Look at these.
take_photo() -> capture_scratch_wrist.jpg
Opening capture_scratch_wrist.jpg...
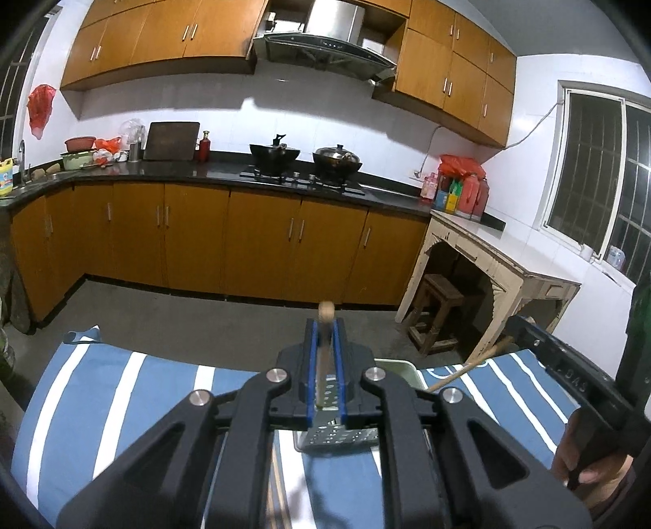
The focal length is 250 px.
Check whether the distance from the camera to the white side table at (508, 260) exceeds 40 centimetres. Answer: yes
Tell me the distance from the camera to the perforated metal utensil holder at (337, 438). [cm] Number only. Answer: 26.3
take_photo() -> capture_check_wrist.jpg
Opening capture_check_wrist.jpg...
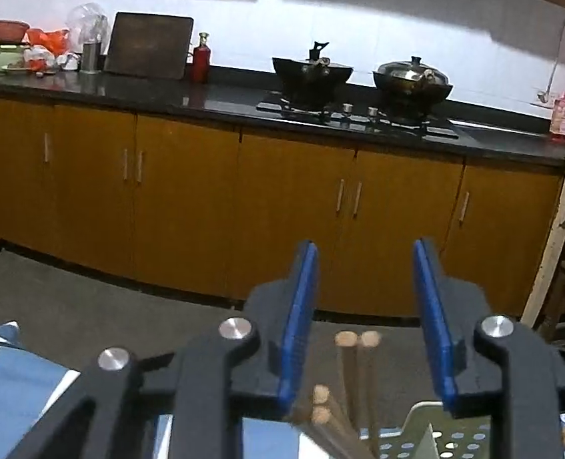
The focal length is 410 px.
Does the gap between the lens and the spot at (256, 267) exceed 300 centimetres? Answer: no
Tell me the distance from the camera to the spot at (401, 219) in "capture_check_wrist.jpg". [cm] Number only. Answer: 138.9
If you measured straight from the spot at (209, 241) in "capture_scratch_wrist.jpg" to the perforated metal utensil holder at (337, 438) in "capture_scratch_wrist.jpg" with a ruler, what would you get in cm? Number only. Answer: 127.8
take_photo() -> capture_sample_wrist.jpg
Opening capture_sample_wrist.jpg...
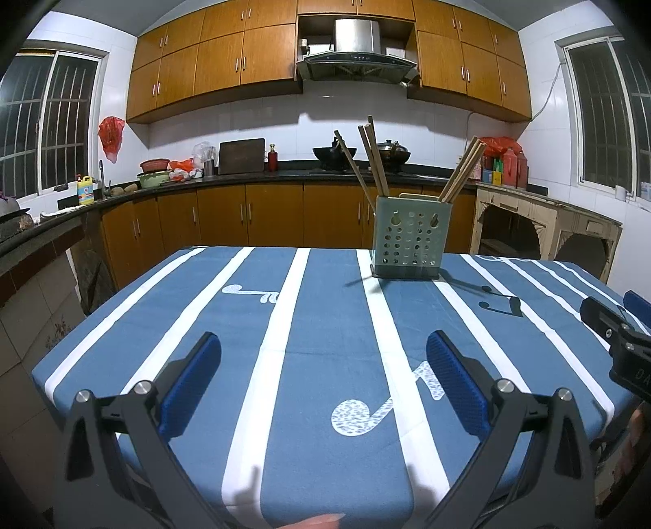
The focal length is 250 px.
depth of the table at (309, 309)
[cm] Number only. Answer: 34.2
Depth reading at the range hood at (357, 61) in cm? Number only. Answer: 128.6
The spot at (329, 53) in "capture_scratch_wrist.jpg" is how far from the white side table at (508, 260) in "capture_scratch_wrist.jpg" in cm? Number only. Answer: 145.5
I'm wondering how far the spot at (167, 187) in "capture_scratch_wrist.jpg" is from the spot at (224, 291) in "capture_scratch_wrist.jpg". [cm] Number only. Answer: 72.2
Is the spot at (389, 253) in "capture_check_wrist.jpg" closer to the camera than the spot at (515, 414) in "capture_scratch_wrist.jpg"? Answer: no
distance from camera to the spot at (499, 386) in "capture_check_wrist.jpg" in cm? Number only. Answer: 6.6
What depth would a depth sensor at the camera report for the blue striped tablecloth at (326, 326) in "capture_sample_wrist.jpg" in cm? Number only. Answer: 30.9
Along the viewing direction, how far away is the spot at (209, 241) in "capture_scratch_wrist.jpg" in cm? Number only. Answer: 129.5
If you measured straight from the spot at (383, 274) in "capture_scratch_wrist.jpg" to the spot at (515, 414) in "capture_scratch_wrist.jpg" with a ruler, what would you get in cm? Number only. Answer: 128.3
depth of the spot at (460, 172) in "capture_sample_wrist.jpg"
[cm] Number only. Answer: 35.0
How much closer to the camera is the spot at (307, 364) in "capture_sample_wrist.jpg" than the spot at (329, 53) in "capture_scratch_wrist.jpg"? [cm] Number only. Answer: 83.7
